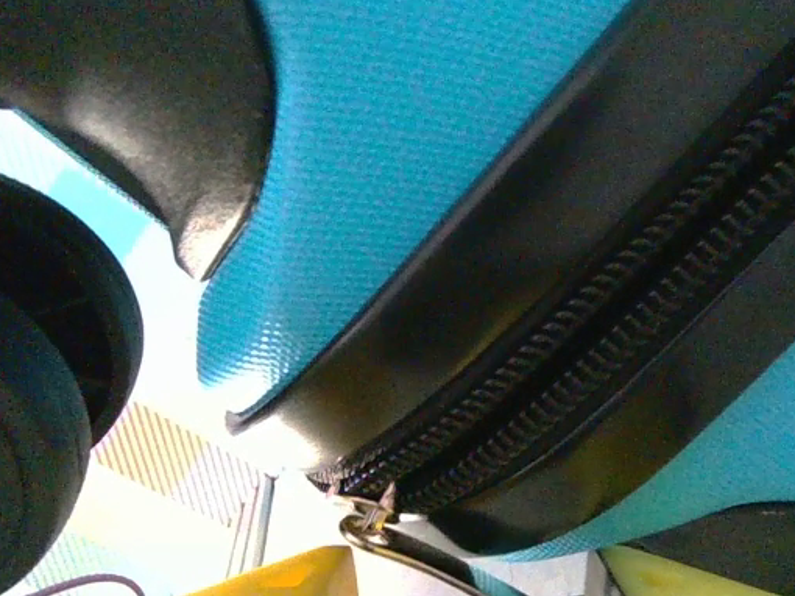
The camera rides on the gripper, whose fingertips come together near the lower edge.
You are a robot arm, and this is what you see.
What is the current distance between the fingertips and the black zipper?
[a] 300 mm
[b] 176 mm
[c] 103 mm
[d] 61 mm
d
